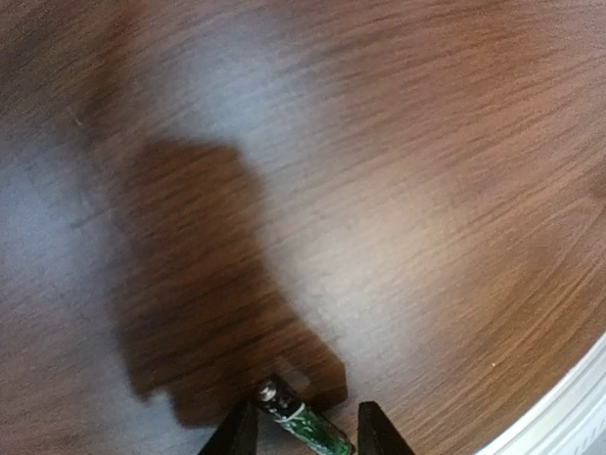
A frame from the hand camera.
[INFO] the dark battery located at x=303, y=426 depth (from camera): 9.1 centimetres
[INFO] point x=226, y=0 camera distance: 7.3 centimetres
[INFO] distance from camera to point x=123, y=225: 7.7 centimetres
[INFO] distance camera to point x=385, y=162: 9.0 centimetres
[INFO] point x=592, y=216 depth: 11.9 centimetres
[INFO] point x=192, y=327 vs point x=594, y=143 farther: Point x=594, y=143
